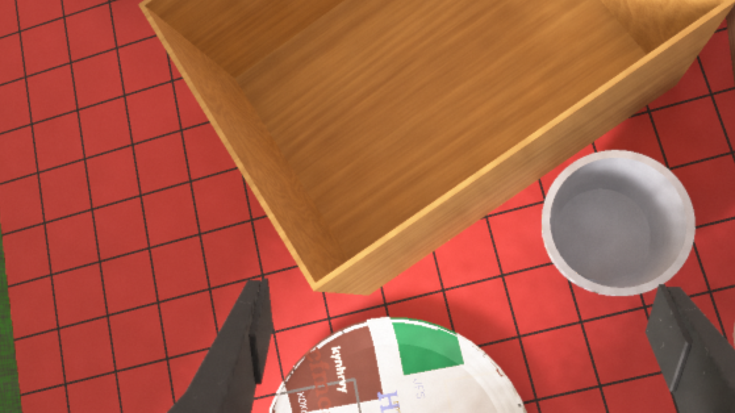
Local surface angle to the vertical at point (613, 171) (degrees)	5
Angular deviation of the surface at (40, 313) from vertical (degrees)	90
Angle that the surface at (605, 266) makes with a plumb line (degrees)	90
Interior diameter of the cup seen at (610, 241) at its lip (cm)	7.1
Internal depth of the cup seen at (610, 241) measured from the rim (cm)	7.0
